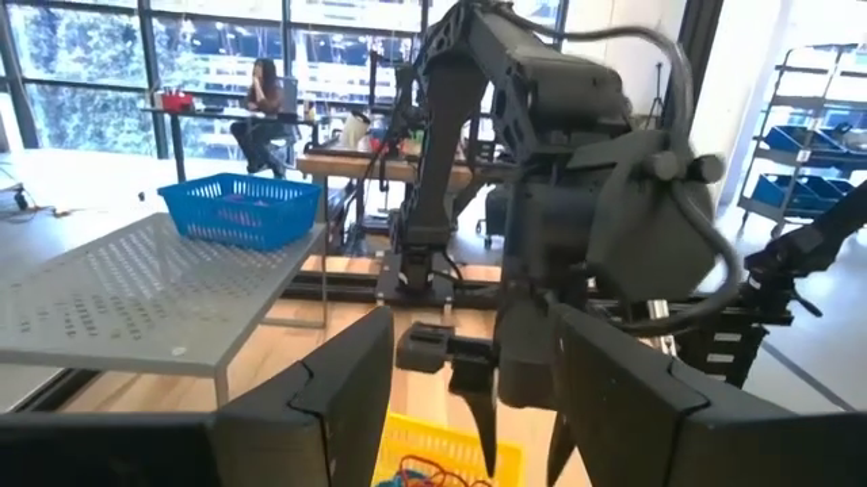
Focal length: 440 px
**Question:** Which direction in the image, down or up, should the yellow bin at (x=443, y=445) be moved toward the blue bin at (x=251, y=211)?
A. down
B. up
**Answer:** B

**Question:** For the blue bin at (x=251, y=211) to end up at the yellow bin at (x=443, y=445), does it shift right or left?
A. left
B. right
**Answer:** B

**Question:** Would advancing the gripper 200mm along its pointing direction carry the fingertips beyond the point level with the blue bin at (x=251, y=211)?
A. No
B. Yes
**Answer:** A

